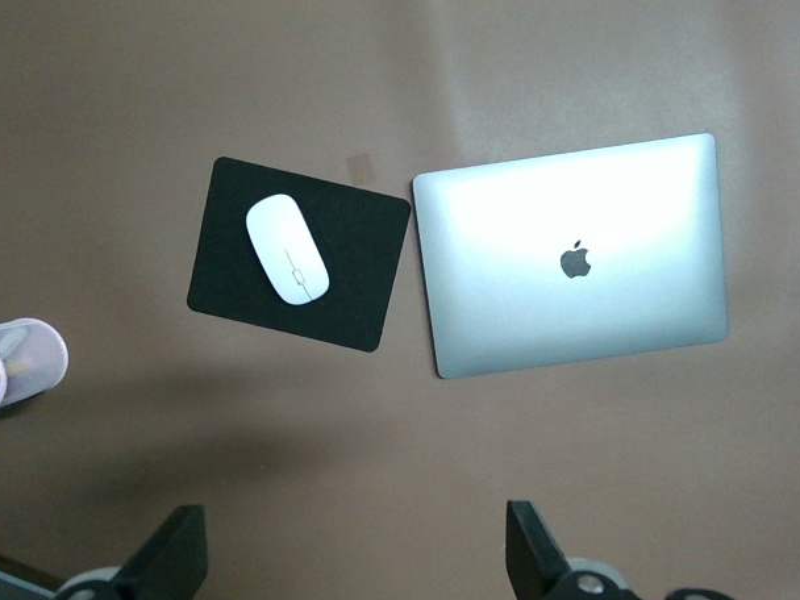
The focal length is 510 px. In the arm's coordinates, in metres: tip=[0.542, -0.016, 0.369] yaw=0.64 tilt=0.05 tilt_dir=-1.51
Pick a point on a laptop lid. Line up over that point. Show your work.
Laptop lid: at (580, 255)
Where the gripper would land: (392, 333)
Offset right in the picture ≈ 0.192 m
Offset up in the picture ≈ 0.077 m
Picture right, in the arm's axes = (cos(yaw), sin(yaw)) = (cos(0.64), sin(0.64)) = (0.802, 0.597)
Picture up, in the arm's axes = (-sin(yaw), cos(yaw)) = (-0.597, 0.802)
Move = offset right × picture right + offset up × picture up = 0.192 × (0.802, 0.597) + 0.077 × (-0.597, 0.802) = (0.108, 0.176) m
Target = tip + move = (0.542, -0.016) + (0.108, 0.176) = (0.650, 0.160) m
Distance to move = √(0.108² + 0.176²) = 0.206 m
Lined up before the move (within 0.02 m)? 0.206 ≥ 0.02, so no
